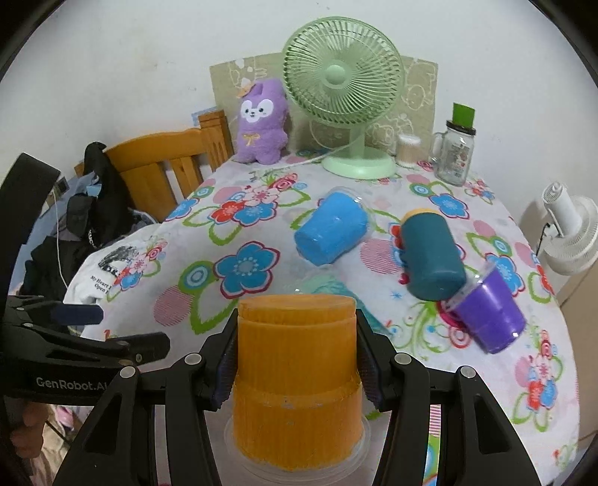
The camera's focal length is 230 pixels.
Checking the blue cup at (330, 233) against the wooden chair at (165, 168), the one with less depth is the blue cup.
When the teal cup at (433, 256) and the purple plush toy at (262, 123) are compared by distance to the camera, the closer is the teal cup.
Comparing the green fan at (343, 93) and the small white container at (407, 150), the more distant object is the small white container.
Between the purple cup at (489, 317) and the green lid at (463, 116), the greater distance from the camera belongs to the green lid.
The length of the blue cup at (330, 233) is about 89 millimeters.
